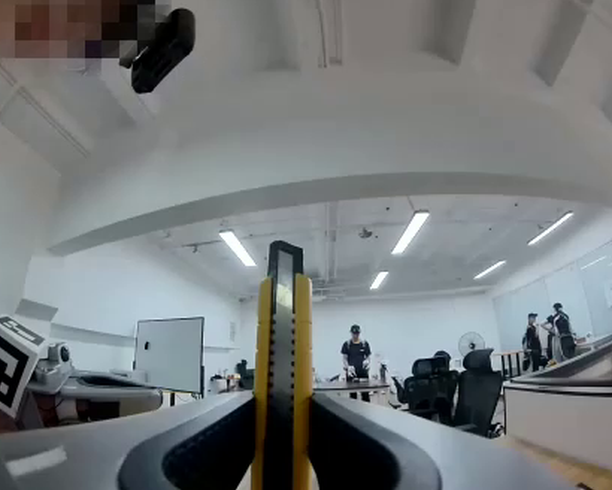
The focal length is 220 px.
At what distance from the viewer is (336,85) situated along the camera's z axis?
1.68 meters

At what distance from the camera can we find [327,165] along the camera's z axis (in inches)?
52.29

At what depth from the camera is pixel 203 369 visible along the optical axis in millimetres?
2271

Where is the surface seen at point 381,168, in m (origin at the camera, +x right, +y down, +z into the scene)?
(0.432, -0.449, 1.288)

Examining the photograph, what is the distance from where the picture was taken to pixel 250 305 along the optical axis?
6.94 metres

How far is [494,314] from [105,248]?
9.33 meters

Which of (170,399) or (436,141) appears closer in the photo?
(436,141)

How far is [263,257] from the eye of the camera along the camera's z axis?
5.17m

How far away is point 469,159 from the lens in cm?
129.0

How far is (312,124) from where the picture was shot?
4.925ft

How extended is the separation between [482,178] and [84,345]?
14.295 feet

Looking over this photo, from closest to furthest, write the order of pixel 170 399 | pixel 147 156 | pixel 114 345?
pixel 147 156 < pixel 114 345 < pixel 170 399

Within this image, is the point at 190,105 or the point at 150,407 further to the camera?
the point at 190,105

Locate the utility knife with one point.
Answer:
(281, 333)

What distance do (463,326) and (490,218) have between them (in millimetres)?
3172

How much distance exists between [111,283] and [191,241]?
1.77 meters

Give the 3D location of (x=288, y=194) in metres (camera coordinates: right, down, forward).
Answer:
(-0.102, -0.306, 1.387)

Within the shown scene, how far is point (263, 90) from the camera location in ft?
5.71
